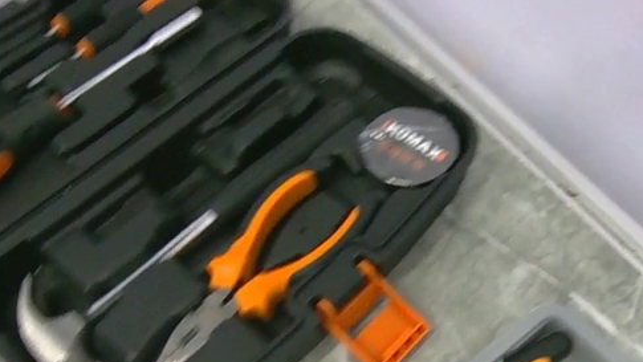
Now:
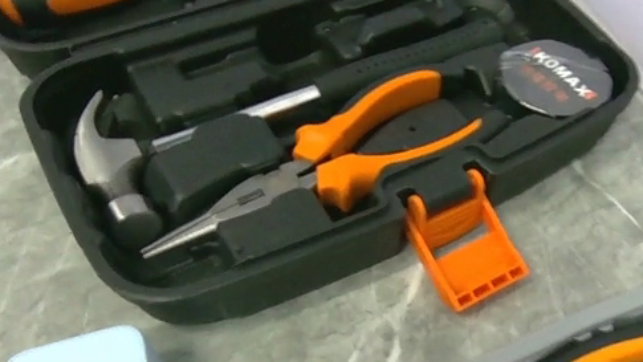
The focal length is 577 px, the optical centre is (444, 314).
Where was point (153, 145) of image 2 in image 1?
[90, 311]
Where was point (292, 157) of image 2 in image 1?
[211, 288]
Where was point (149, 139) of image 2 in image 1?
[86, 308]
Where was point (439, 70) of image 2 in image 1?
[311, 168]
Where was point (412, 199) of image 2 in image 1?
[322, 304]
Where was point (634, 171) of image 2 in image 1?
[496, 202]
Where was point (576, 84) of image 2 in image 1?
[428, 147]
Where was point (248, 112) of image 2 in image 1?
[161, 256]
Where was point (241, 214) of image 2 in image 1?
[188, 355]
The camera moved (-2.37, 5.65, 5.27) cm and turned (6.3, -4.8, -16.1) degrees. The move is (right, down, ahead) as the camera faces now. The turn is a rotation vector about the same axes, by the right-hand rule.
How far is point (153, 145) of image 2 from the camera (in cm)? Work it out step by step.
Same point in image 1: (90, 311)
Lens distortion: small
Without the rotation = (90, 311) rotated by (-6.3, 4.8, 16.1) degrees = (159, 285)
Shift in y = 285 − 145 = 140 px
Pixels from centre = 285 − 314 = -29 px
Depth = (focal length × move down − pixels from centre × move ahead) ÷ shift = (577 × 5.65 − (-29) × 5.27) ÷ 140 = (3260.05 − (-152.83)) ÷ 140 = 3412.88 ÷ 140 = 24.4 cm
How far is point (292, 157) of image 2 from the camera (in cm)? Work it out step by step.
Same point in image 1: (211, 288)
Lens distortion: small
Without the rotation = (211, 288) rotated by (-6.3, 4.8, 16.1) degrees = (273, 296)
Shift in y = 296 − 157 = 139 px
Pixels from centre = 296 − 314 = -18 px
Depth = (focal length × move down − pixels from centre × move ahead) ÷ shift = (577 × 5.65 − (-18) × 5.27) ÷ 139 = (3260.05 − (-94.86)) ÷ 139 = 3354.91 ÷ 139 = 24.1 cm
